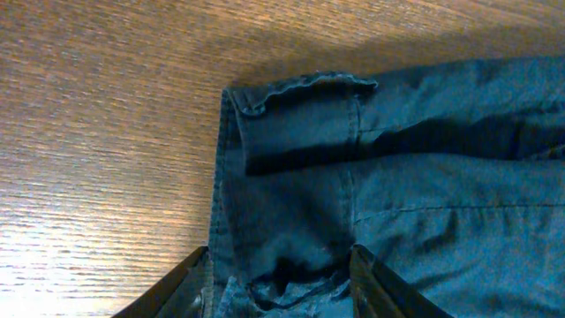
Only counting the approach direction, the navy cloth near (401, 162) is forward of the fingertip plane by 3 cm.
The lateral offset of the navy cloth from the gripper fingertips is 5 cm right.
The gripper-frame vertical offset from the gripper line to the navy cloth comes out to 2 cm up.
